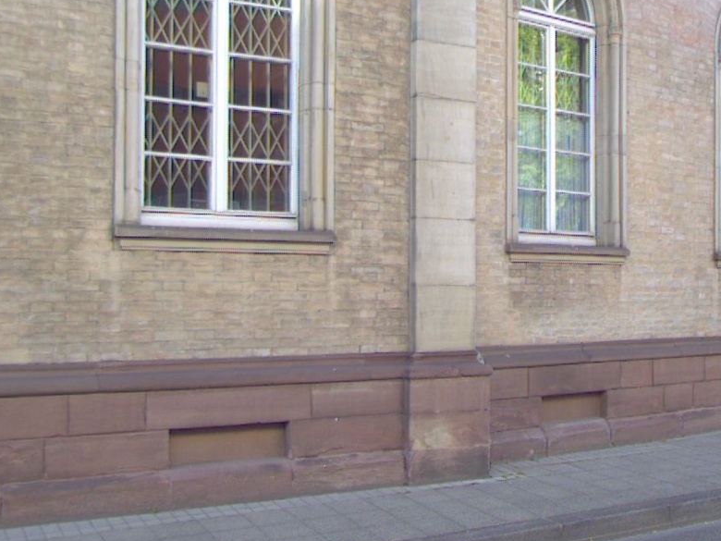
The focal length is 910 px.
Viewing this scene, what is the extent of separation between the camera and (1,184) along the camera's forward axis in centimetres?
577

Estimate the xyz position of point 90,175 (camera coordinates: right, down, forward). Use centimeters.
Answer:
(-174, -59, 599)

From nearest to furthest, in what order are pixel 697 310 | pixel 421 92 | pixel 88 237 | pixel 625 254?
pixel 88 237
pixel 421 92
pixel 625 254
pixel 697 310

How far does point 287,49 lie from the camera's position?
680 centimetres

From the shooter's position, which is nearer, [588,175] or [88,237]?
[88,237]

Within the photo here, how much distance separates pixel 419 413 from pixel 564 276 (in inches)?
89.2

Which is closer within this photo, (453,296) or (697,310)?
(453,296)

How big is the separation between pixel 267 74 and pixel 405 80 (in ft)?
5.51

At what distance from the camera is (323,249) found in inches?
262

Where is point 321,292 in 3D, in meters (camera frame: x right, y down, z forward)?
(-0.27, 0.16, 6.68)

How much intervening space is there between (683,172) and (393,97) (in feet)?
12.6

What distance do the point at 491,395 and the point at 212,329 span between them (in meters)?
2.55

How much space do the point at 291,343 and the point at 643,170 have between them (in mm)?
4290

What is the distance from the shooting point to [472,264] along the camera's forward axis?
765cm

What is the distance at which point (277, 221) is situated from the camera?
22.2 ft

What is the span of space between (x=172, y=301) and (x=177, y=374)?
0.47 meters

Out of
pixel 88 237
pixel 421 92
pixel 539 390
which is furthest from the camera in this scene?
pixel 539 390

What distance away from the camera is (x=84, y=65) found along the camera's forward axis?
237 inches

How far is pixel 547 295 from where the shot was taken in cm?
812

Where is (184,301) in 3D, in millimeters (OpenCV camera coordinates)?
(-1180, 206, 6256)

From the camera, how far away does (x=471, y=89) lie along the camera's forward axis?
760 centimetres

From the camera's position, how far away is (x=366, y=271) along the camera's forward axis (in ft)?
22.4

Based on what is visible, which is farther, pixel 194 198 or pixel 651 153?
pixel 651 153
